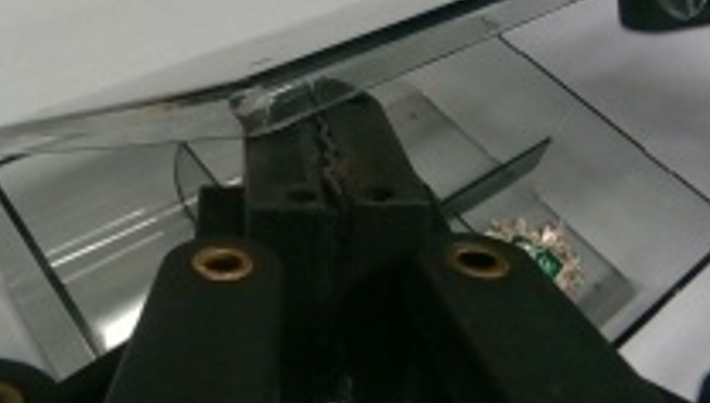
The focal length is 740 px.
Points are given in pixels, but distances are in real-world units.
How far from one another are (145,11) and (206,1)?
0.028 meters

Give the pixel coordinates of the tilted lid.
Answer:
(315, 63)

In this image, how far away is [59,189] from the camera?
0.222 m

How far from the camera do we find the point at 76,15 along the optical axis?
275 mm

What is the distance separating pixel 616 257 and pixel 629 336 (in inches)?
1.24

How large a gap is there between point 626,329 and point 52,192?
0.190 meters

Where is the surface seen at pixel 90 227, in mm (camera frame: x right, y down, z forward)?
(-81, 8, 219)

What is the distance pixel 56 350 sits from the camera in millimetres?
193

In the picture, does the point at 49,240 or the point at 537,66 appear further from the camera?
the point at 537,66

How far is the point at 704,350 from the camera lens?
0.885 feet

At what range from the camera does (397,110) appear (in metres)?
0.294

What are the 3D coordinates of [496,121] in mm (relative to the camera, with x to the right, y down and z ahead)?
(56, -33, 310)

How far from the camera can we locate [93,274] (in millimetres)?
211

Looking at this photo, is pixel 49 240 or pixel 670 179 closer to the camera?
pixel 49 240

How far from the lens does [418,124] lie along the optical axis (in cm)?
29.4

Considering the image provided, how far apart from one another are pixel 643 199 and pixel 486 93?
0.072 metres

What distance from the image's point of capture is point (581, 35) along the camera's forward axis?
37.2 cm
